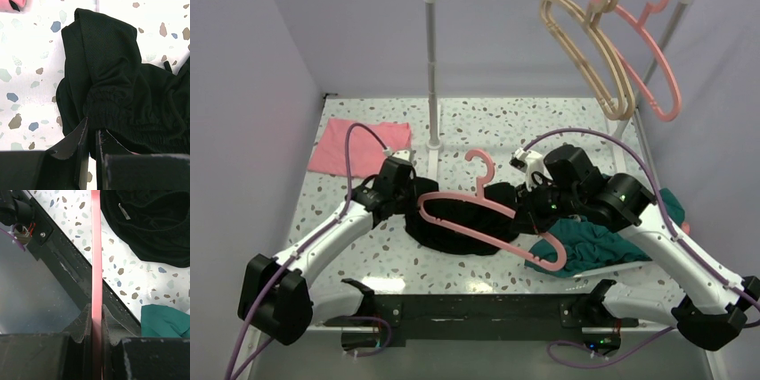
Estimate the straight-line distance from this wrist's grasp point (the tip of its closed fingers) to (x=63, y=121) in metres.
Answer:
0.091

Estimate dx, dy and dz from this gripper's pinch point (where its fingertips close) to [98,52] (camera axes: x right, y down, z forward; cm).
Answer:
(0.5, -6.7, 0.3)

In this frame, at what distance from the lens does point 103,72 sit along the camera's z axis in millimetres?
156

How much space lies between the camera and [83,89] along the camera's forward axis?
157 millimetres

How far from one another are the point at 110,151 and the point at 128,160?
3.8cm

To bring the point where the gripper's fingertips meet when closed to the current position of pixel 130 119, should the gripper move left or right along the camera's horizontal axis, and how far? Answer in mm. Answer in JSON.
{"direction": "right", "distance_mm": 54}

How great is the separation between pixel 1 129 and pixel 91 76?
6.48 inches

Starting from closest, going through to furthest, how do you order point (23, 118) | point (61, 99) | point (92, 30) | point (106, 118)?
point (106, 118)
point (92, 30)
point (61, 99)
point (23, 118)

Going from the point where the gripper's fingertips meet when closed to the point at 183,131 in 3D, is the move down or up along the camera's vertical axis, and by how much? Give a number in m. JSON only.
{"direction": "down", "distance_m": 0.027}

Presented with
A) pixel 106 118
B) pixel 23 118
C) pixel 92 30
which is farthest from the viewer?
pixel 23 118

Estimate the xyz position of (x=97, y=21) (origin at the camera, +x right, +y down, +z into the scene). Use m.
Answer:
(0.003, -0.072, 0.151)

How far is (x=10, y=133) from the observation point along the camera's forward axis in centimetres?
22.9

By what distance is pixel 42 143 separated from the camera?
0.238 m

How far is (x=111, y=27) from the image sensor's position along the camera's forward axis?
15.1 centimetres

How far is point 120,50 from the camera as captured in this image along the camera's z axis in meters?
0.155

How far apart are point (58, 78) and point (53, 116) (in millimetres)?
56

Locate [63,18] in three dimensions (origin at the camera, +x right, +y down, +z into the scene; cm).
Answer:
(-4.2, -10.3, 20.9)

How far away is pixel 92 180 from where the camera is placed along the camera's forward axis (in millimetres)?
261

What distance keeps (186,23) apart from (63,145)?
25.8 centimetres

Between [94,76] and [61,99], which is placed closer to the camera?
[94,76]

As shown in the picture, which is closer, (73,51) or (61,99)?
(73,51)

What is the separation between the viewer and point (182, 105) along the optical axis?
224mm

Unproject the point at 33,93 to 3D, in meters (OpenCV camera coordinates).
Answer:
(-0.087, -0.003, 0.223)

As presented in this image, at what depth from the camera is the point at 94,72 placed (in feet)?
0.503

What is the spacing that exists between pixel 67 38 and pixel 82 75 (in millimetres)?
39

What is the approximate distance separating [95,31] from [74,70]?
4.2 cm

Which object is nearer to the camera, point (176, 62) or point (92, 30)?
point (92, 30)
